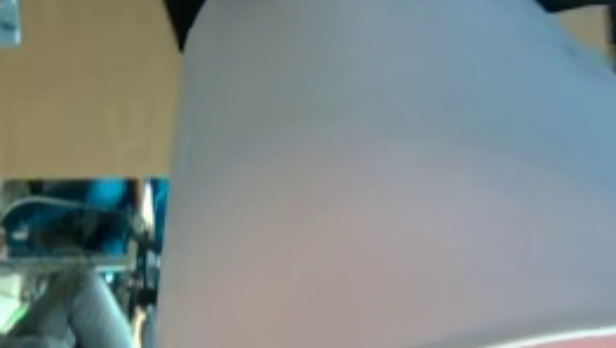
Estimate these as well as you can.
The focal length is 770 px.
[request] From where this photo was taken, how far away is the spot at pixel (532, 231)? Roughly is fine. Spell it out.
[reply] Eight centimetres.
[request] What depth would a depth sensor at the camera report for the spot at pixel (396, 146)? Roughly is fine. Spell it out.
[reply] Nine centimetres.
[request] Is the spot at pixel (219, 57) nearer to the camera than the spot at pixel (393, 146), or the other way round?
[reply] The spot at pixel (393, 146).
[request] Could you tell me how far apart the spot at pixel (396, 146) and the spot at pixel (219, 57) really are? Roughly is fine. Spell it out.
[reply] Four centimetres.
